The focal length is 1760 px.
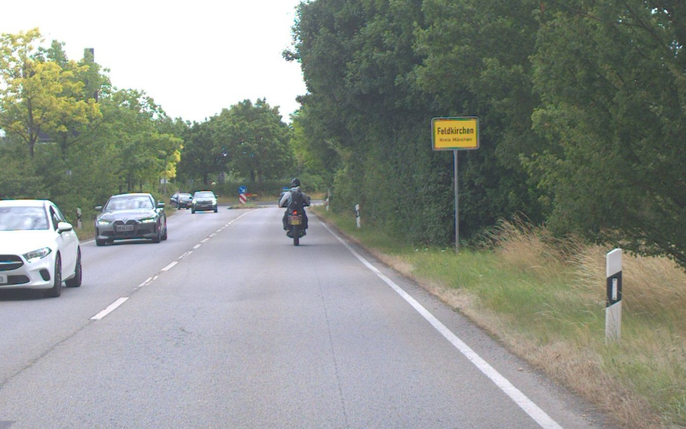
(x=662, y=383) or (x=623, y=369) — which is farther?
(x=623, y=369)

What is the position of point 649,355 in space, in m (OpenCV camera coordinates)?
(2.43, 1.12, 14.08)

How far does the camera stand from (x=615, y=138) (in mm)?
19903

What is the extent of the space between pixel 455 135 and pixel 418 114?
589 cm

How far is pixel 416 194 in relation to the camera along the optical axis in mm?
45526

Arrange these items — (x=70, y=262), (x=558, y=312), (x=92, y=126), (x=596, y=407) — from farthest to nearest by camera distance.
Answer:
(x=92, y=126) → (x=70, y=262) → (x=558, y=312) → (x=596, y=407)

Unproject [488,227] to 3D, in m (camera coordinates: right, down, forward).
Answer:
(3.20, 0.29, 38.87)

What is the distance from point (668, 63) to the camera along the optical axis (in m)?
18.3

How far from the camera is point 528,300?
2188 centimetres

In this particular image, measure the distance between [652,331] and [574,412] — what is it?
4548 millimetres

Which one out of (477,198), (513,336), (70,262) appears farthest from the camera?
(477,198)

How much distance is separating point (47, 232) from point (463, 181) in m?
15.4

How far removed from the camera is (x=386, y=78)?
4042 centimetres

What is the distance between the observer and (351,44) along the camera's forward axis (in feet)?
137

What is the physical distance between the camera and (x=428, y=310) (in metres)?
21.2

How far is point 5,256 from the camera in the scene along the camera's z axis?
977 inches

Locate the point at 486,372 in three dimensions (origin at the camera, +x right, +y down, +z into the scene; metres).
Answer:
(1.17, 1.28, 14.37)

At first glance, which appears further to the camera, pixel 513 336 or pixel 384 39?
pixel 384 39

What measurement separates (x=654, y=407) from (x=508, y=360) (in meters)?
4.04

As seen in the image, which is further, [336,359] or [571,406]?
[336,359]

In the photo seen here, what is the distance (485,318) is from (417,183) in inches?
981

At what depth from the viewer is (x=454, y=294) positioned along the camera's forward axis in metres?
23.8

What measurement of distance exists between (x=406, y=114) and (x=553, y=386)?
101 feet
